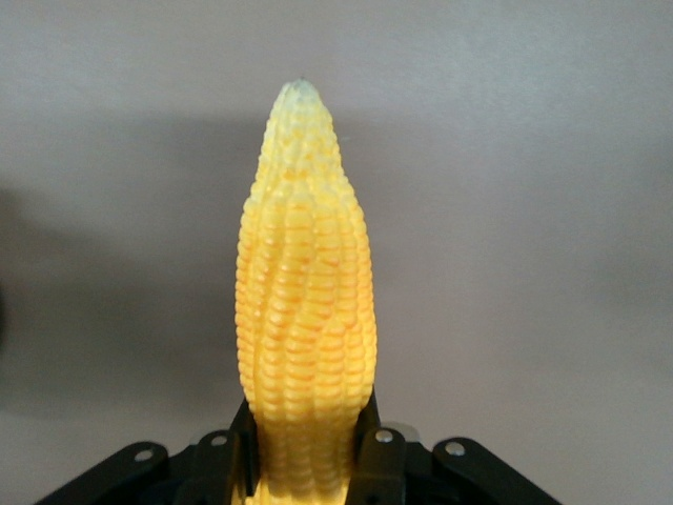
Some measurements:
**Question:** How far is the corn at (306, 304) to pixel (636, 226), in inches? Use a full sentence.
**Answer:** The straight-line distance between the corn at (306, 304) and pixel (636, 226) is 11.5 inches.

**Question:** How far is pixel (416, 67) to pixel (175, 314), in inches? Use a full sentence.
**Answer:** The straight-line distance between pixel (416, 67) and pixel (175, 314) is 11.0 inches.

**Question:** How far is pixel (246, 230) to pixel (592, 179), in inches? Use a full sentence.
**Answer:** The straight-line distance between pixel (246, 230) and pixel (592, 179) is 10.6 inches.

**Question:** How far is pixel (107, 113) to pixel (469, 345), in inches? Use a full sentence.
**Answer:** The straight-line distance between pixel (107, 113) and pixel (469, 345) is 13.4 inches.

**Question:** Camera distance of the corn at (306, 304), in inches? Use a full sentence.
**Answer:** The camera is separated from the corn at (306, 304) by 4.4 inches.

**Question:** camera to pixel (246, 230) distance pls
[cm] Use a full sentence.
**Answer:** The distance between the lens and pixel (246, 230) is 11.8 centimeters.

